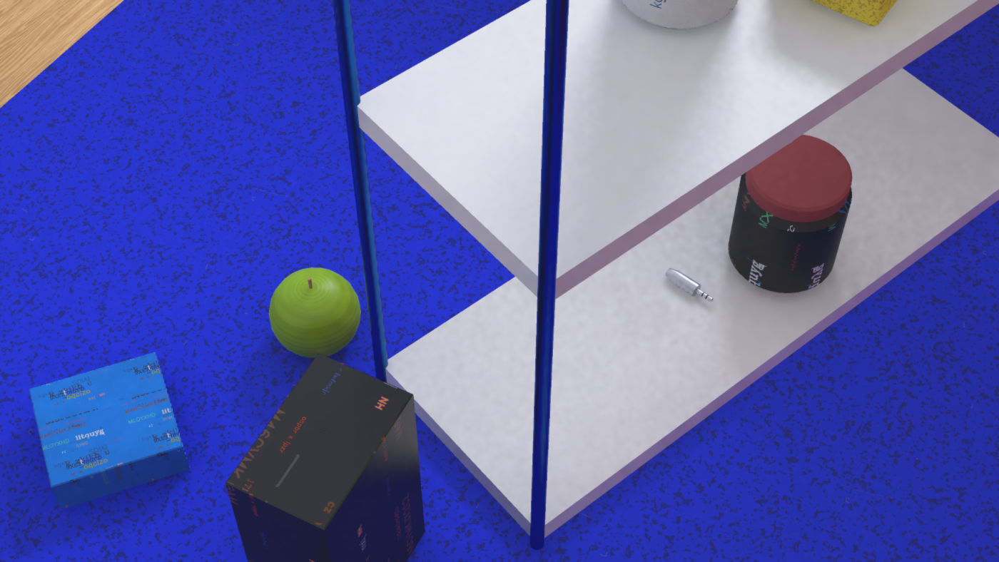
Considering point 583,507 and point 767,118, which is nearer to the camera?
point 767,118

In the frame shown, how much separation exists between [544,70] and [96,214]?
614mm

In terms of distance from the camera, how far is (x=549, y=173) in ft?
2.31

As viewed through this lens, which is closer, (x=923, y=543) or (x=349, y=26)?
(x=349, y=26)

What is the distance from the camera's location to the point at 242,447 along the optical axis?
41.11 inches

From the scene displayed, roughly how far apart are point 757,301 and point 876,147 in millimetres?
186

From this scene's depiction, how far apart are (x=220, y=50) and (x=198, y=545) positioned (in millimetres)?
467

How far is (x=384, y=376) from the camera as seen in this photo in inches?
42.14

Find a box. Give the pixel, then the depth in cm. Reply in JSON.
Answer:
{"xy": [108, 430], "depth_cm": 101.7}

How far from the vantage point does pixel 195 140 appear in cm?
121.9

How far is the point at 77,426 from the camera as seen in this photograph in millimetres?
1019

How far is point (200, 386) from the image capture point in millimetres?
1075

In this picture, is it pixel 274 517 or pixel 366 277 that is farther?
pixel 366 277

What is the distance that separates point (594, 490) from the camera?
1.01 meters

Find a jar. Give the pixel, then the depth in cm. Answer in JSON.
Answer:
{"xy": [791, 216], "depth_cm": 103.4}

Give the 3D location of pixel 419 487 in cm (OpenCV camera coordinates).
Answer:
(-5.0, 12.9, 95.3)

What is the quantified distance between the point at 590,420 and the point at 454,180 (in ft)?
0.90

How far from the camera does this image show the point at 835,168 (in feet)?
3.44

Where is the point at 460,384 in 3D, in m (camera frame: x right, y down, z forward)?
(-0.027, 0.071, 1.055)
